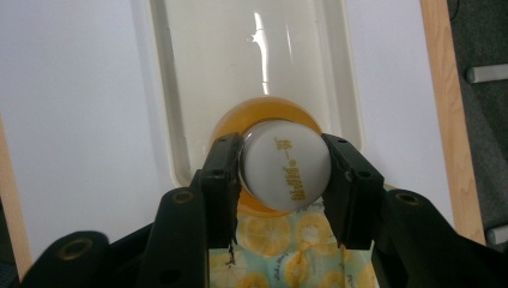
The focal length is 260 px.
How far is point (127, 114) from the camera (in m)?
0.266
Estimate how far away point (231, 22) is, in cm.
28.9
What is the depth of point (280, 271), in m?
0.301
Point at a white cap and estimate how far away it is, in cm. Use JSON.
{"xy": [284, 159], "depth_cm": 9.1}
